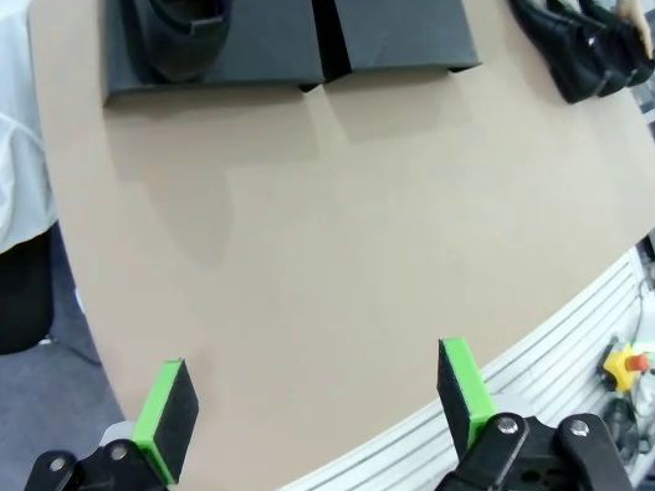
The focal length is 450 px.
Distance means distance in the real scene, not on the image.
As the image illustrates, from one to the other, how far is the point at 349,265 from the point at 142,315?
218mm

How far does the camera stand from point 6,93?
1.847ft

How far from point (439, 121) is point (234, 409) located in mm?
438

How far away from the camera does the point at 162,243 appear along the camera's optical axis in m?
0.403

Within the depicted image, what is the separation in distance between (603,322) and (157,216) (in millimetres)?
905

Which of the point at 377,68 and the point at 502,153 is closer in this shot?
the point at 377,68

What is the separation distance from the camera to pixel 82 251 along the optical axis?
0.370 m

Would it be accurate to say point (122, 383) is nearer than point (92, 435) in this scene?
Yes

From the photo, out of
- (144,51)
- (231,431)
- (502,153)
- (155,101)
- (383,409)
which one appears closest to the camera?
(144,51)

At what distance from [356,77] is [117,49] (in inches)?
11.58

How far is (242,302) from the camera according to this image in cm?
42.3

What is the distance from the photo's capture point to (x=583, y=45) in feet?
2.237

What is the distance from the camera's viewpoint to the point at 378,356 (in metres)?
0.469

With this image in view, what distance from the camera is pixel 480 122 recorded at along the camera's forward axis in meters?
0.614

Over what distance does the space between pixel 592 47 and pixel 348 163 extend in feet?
1.987

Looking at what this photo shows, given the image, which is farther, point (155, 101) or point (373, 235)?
point (373, 235)

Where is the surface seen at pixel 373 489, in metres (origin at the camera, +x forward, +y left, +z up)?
(0.576, -0.068, -0.346)

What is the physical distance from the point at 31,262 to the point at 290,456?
0.706 metres

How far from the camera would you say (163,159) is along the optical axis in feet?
1.374

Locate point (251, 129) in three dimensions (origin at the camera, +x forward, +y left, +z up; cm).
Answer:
(46.5, 8.0, 12.3)

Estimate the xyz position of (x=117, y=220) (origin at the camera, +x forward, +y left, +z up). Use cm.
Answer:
(38.9, 19.5, 2.2)

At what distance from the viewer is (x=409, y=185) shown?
534mm

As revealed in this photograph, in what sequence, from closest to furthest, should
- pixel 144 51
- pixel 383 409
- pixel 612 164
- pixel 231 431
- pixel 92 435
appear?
pixel 144 51 < pixel 231 431 < pixel 383 409 < pixel 612 164 < pixel 92 435
